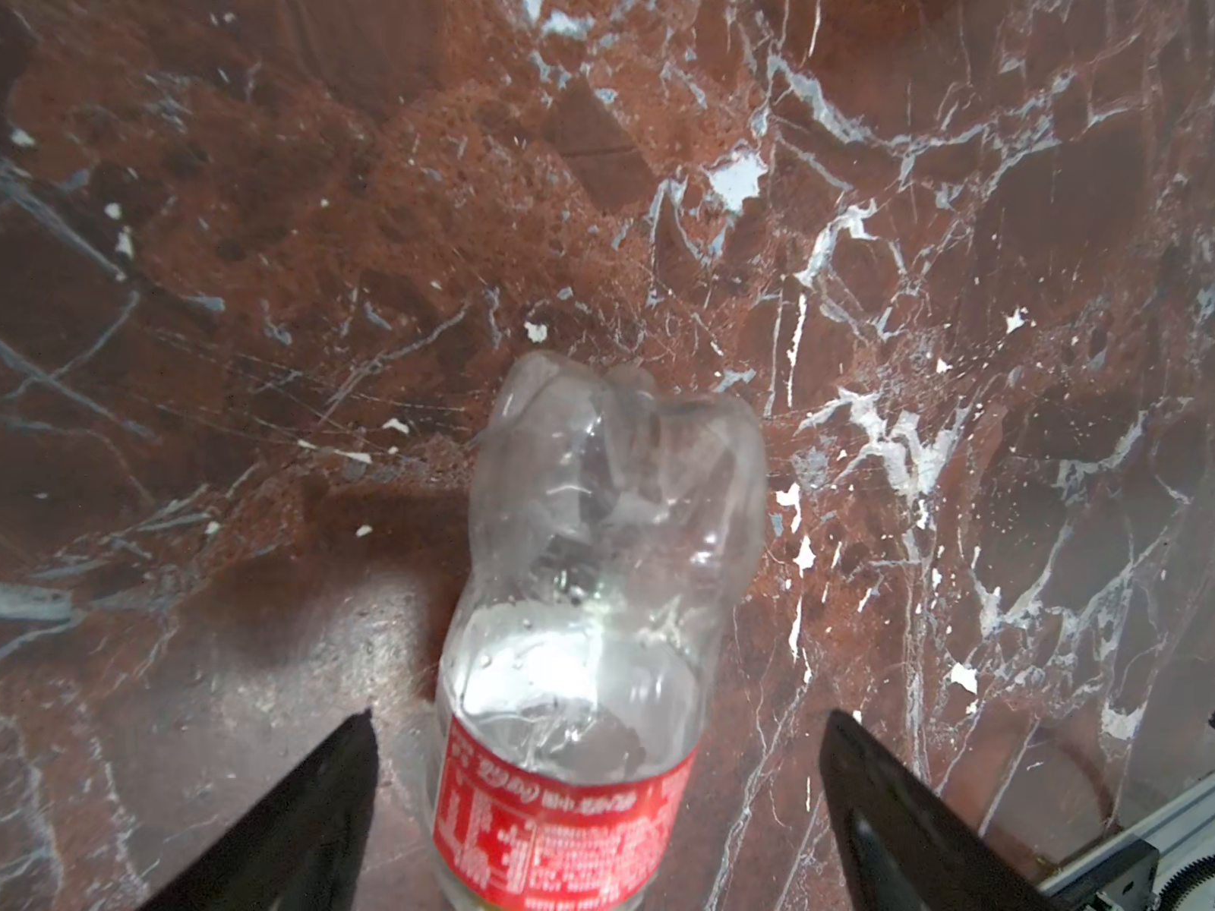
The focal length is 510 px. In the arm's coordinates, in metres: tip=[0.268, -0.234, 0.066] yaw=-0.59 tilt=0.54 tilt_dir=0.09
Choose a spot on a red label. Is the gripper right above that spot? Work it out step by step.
Red label: pixel (547, 846)
Spot straight below the gripper: (593, 749)
Offset right in the picture ≈ -0.008 m
Offset up in the picture ≈ -0.019 m
Picture right, in the arm's axes = (cos(yaw), sin(yaw)) = (cos(-0.59), sin(-0.59)) = (0.831, -0.556)
Picture up, in the arm's axes = (-sin(yaw), cos(yaw)) = (0.556, 0.831)
Move = offset right * picture right + offset up * picture up = -0.008 * (0.831, -0.556) + (-0.019) * (0.556, 0.831) = (-0.017, -0.011) m
New position = tip + move = (0.268, -0.234) + (-0.017, -0.011) = (0.251, -0.245) m
Length of the move = sqrt((-0.017)^2 + (-0.011)^2) = 0.02025 m
Lined up (within 0.02 m)? 0.02025 >= 0.02, so no
